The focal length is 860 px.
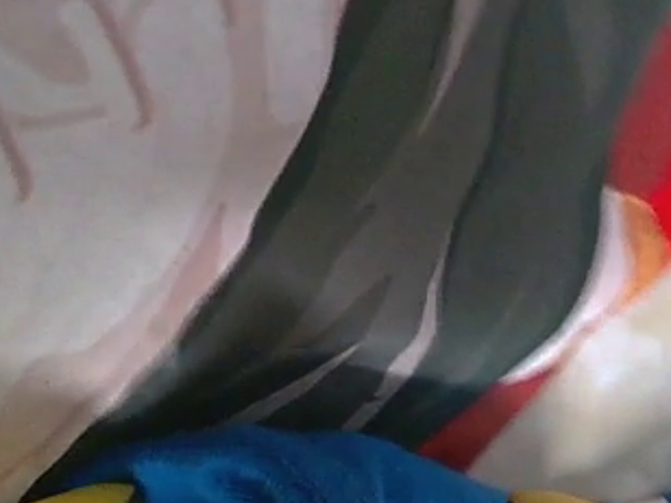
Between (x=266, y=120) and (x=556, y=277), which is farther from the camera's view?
(x=556, y=277)

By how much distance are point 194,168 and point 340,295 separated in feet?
0.085

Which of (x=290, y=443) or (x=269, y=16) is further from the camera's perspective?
(x=290, y=443)

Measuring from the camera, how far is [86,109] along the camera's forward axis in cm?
5.9

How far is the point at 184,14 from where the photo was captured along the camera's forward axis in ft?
0.199

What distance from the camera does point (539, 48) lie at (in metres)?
0.088

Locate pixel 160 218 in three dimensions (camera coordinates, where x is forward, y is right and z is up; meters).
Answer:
(0.068, -0.014, 0.003)

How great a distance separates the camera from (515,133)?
9.2 cm

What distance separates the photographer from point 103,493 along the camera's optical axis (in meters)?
0.087

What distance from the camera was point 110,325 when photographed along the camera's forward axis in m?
0.070

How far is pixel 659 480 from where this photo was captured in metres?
0.223

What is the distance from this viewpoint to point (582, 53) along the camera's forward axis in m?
0.093

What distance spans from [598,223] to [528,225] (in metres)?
0.013

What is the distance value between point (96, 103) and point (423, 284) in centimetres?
4.6

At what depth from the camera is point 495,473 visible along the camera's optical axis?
19.3 cm

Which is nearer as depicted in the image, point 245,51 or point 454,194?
point 245,51

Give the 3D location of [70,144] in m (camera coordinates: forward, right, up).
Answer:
(0.060, -0.019, 0.008)

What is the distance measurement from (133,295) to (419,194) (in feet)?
0.104

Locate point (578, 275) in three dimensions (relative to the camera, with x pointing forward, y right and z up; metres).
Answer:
(0.109, 0.031, -0.003)

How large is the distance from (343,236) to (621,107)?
41 mm

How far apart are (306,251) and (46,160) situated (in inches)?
1.16
